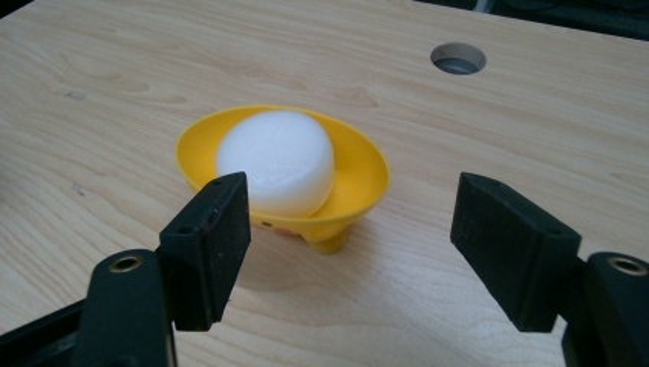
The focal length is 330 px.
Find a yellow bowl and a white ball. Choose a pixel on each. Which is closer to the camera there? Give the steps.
Yellow bowl: pixel (362, 178), depth ≈ 19.7 cm
White ball: pixel (276, 147), depth ≈ 17.5 cm
Comparison: 17.5 < 19.7
Closer to the camera: white ball
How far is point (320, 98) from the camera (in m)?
0.294
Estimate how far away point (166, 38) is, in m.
0.369
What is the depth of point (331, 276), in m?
0.202
